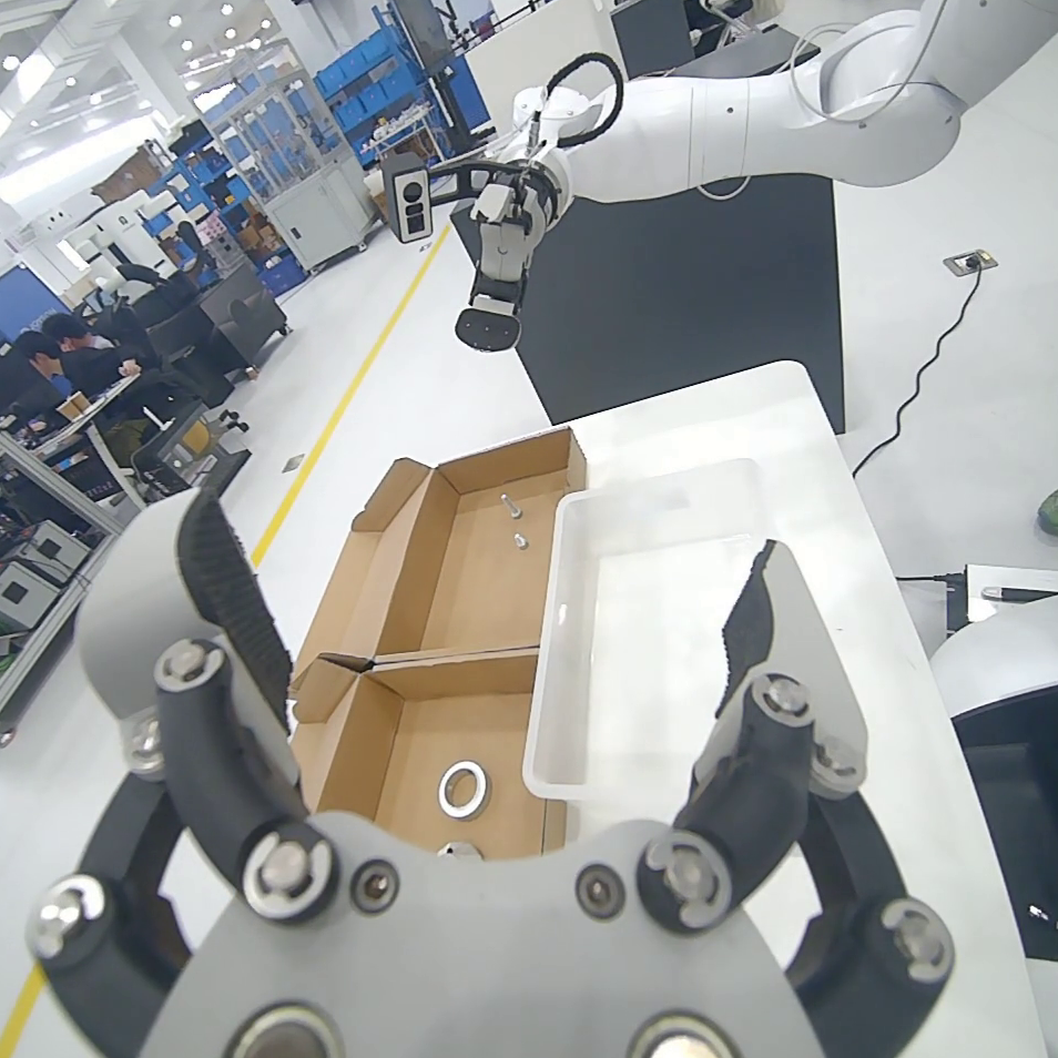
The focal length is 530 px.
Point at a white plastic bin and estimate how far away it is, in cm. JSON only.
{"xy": [649, 573], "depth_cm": 56.8}
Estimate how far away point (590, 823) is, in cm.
43.1
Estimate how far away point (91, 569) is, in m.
2.838
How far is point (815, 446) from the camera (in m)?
0.577
